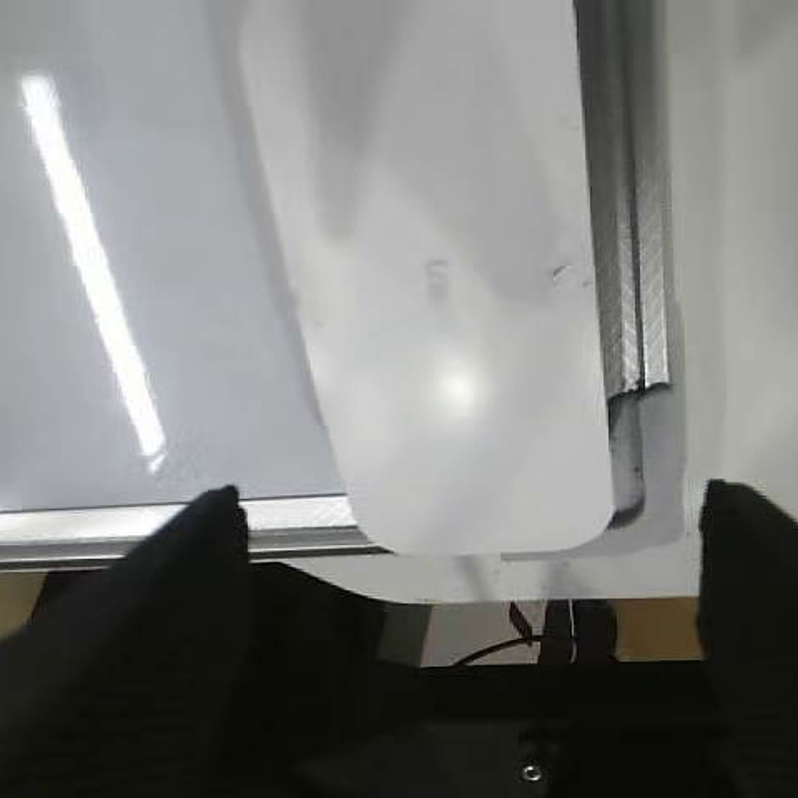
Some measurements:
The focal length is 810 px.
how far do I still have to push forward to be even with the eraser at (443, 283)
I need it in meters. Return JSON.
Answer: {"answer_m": 0.059}
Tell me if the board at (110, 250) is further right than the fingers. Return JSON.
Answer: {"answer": false}
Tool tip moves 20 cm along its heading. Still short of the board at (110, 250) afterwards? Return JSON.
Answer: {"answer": false}
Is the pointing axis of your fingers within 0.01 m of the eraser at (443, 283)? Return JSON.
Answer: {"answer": false}
